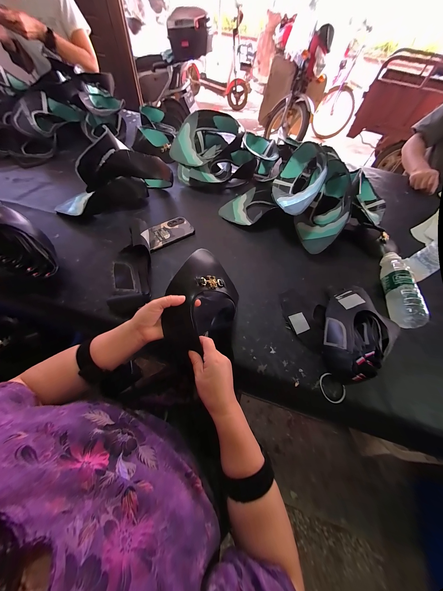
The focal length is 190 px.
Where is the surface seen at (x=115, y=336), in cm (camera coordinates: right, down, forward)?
(-16.9, 6.6, 30.2)

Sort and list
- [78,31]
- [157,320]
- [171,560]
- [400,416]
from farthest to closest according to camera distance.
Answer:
[78,31], [400,416], [157,320], [171,560]

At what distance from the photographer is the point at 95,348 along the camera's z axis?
294mm

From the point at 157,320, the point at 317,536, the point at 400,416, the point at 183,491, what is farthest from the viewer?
the point at 317,536

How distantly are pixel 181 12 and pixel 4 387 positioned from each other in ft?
8.85

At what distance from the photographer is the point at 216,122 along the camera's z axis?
0.65 meters

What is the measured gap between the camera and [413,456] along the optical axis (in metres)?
0.64

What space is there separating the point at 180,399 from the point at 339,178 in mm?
781

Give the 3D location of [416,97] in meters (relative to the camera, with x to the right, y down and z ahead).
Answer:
(1.682, -1.708, 1.629)

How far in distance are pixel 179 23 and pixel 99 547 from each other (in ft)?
9.21

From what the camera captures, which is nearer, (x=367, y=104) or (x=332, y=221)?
(x=332, y=221)

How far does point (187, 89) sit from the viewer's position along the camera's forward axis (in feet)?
6.28

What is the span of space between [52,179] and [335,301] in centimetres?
94.6

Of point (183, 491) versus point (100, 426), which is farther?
point (100, 426)

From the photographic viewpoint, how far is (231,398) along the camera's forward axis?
0.27 metres

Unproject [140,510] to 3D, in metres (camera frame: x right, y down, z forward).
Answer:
(-0.077, 0.205, 0.180)

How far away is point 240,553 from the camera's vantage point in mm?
207

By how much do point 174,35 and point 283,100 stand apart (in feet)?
3.78

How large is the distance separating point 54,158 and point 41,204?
0.27 meters

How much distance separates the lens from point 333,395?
14.39 inches

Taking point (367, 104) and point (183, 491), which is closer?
point (183, 491)

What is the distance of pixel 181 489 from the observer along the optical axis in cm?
21.5

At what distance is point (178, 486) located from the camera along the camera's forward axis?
21.6 cm
